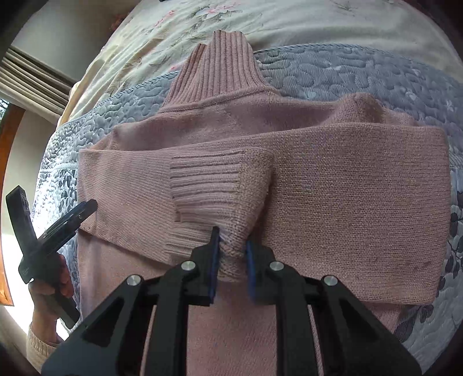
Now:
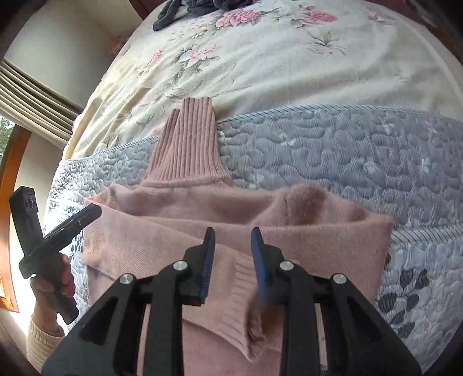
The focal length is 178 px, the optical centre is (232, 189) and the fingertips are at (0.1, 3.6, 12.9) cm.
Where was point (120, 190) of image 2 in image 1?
[127, 126]
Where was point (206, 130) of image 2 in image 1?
[243, 53]
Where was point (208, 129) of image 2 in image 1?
[246, 52]
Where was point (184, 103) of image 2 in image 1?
[215, 34]
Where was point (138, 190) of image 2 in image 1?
[154, 117]
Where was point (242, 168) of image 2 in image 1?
[289, 86]
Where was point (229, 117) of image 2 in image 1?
[265, 48]
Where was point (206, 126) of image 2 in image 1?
[243, 50]
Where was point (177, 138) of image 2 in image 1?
[207, 62]
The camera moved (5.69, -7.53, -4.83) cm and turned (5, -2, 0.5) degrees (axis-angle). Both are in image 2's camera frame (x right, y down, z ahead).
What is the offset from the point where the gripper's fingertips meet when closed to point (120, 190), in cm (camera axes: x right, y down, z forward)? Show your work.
In image 1: (127, 126)
Lens distortion: too large to triangulate
Depth ≈ 28.2 cm
Right of the camera ≈ -20.6 cm
Down from the camera ≈ 0.1 cm
From the fingertips = (right, down, depth) - fingertips = (-20.6, 0.1, 28.2) - (0.1, 3.6, 12.9) = (-20.7, -3.5, 15.3) cm
Between the fingers? no
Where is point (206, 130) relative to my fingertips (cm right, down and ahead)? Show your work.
In image 1: (243, 53)
Lens distortion: too large to triangulate
Depth ≈ 24.1 cm
Right of the camera ≈ -3.7 cm
Down from the camera ≈ -8.4 cm
From the fingertips = (right, down, depth) - fingertips = (-3.7, -8.4, 24.1) - (0.1, 3.6, 12.9) = (-3.8, -12.0, 11.2) cm
Between the fingers? no
